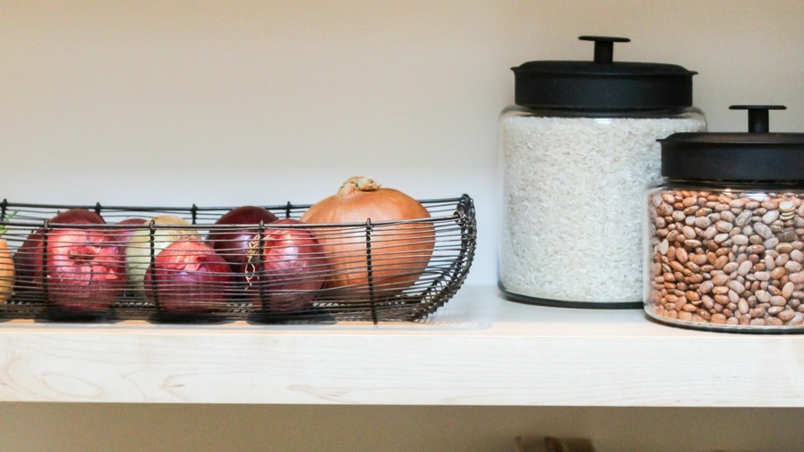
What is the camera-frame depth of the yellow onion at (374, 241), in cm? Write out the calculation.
Opposite edges: (304, 223), (433, 224)
Actual size across the line of sight ≈ 9.7 cm
Size in the image = √((433 - 304)² + (224 - 223)²) = 129 px
Focal length ≈ 1170 px
Depth = focal length × actual size / size in the image = 1170 × 9.7 / 129 = 88.0 cm
